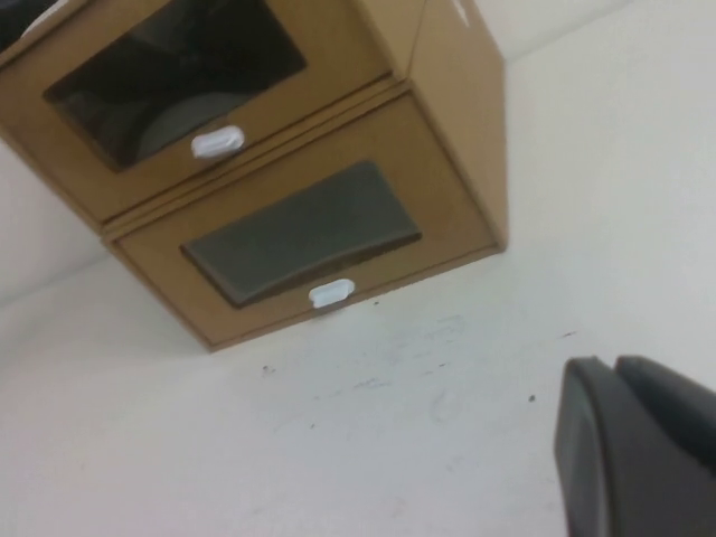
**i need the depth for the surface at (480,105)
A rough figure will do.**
about 56cm

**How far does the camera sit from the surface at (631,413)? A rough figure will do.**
about 9cm

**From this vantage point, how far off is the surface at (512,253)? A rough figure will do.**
about 48cm

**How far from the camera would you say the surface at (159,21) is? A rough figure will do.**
about 42cm

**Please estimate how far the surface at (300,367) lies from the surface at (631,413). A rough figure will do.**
about 44cm

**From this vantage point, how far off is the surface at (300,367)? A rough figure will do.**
about 52cm

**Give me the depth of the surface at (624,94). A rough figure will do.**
about 56cm

